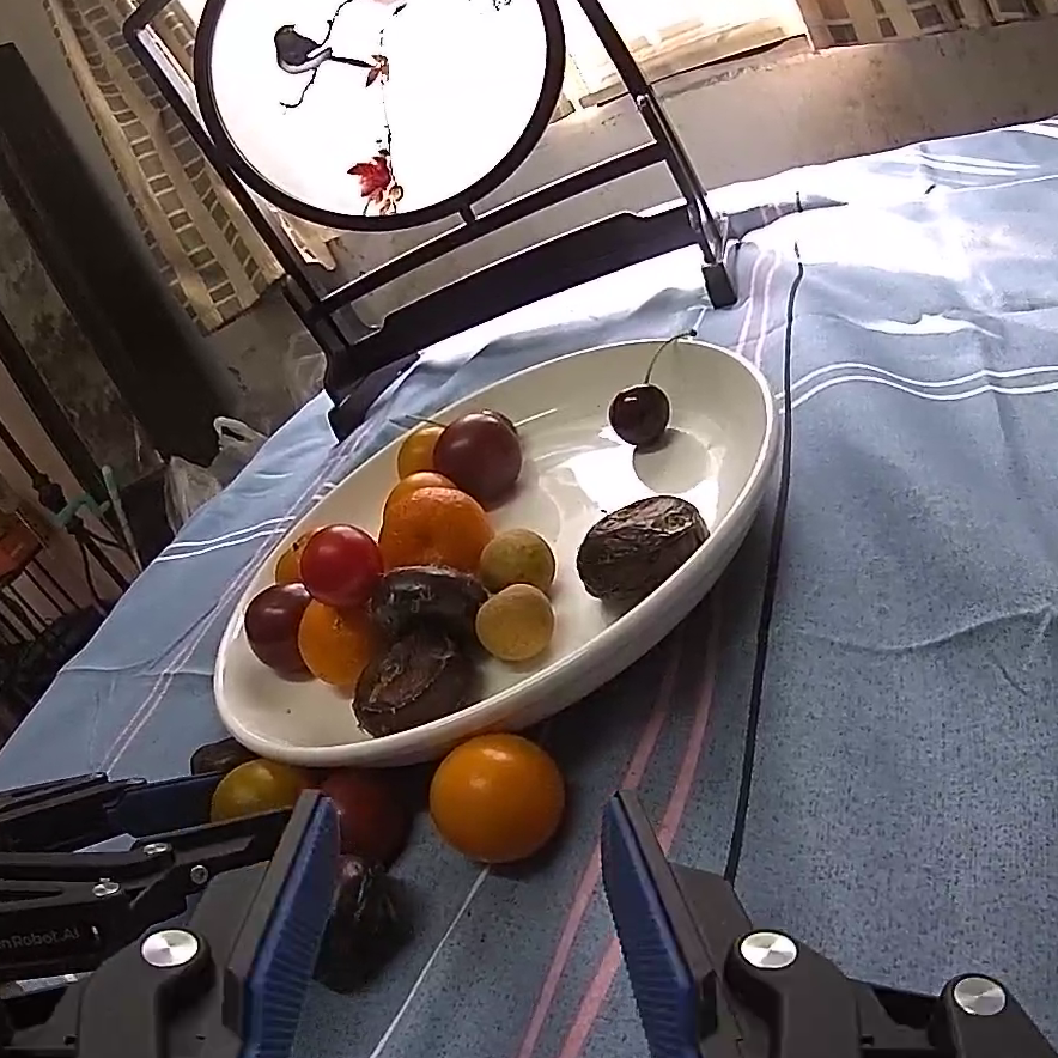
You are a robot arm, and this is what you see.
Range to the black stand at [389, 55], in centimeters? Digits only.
43.7
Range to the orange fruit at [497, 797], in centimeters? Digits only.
18.1
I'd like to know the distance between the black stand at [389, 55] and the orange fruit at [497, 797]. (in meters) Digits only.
0.545
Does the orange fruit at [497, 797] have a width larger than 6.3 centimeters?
nope
